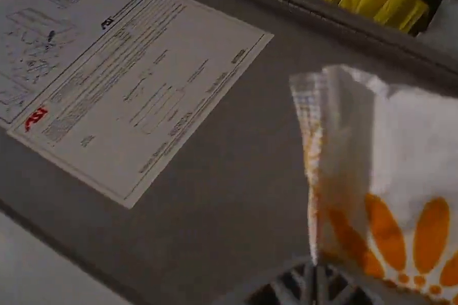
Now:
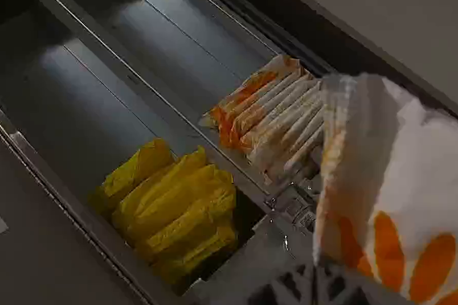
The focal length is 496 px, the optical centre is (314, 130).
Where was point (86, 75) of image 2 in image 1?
out of view
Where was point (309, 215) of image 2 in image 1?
out of view
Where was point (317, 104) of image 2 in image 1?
out of view
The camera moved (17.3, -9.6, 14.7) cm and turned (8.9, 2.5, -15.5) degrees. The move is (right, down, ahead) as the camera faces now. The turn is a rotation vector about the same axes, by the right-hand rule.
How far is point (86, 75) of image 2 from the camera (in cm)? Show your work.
In image 1: out of view, so can't triangulate
Depth by eye: about 51.9 cm
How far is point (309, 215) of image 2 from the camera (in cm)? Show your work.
In image 1: out of view, so can't triangulate
Depth by eye: about 36.5 cm
